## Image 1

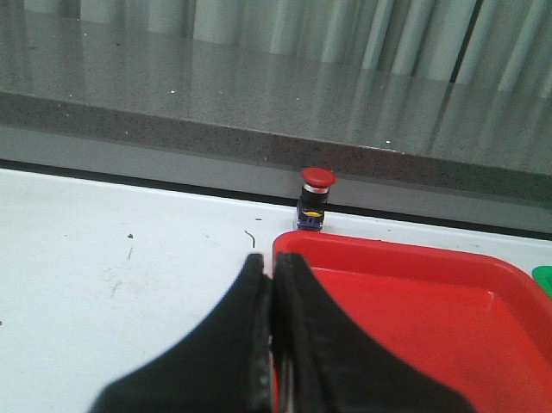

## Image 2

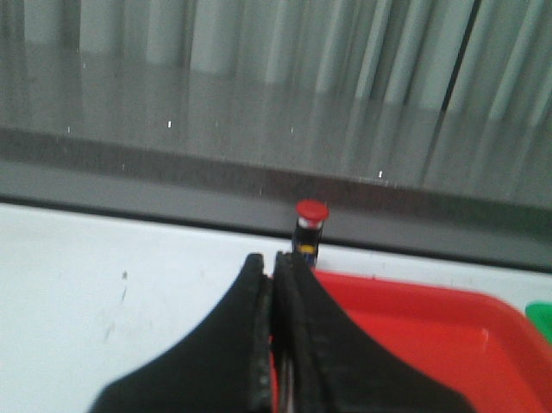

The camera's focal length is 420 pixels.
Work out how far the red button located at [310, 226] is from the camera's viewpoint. Seen from the camera, the red button located at [310, 226] lies at a depth of 0.467 m.
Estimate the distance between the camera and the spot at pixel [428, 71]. The spot at pixel [428, 71] has a depth from the camera of 1.128 m.
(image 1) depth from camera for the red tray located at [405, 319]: In camera coordinates, the red tray located at [405, 319] has a depth of 0.385 m.
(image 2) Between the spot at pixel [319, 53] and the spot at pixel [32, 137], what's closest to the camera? For the spot at pixel [319, 53] versus the spot at pixel [32, 137], closer to the camera is the spot at pixel [32, 137].
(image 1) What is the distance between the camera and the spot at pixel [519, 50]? The distance from the camera to the spot at pixel [519, 50] is 1.098 m.
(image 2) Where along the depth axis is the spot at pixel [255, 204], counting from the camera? The spot at pixel [255, 204] is at a depth of 0.541 m.
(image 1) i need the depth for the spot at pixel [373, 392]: In camera coordinates, the spot at pixel [373, 392] has a depth of 0.061 m.
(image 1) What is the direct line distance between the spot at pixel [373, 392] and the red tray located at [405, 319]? Between the spot at pixel [373, 392] and the red tray located at [405, 319], the distance is 0.352 m.
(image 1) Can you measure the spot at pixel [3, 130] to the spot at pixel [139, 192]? As the crow flies, the spot at pixel [3, 130] to the spot at pixel [139, 192] is 0.172 m.
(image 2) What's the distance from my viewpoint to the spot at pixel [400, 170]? The camera sees the spot at pixel [400, 170] at a depth of 0.593 m.
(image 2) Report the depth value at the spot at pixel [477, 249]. The depth of the spot at pixel [477, 249] is 0.571 m.
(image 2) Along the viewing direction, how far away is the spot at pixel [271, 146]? Along the camera's viewing axis, the spot at pixel [271, 146] is 0.602 m out.
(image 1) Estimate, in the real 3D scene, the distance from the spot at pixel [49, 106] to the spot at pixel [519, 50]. The spot at pixel [49, 106] and the spot at pixel [519, 50] sit about 1.106 m from each other.
